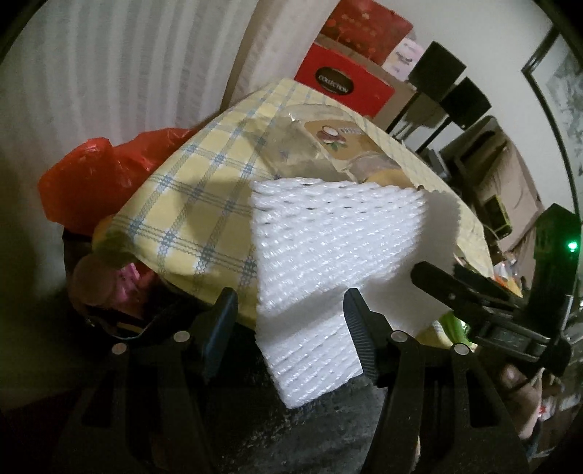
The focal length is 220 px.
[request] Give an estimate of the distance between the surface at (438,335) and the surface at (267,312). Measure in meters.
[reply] 0.206 m
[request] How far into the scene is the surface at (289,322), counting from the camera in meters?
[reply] 0.117 m
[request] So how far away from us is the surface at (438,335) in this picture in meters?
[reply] 0.191 m
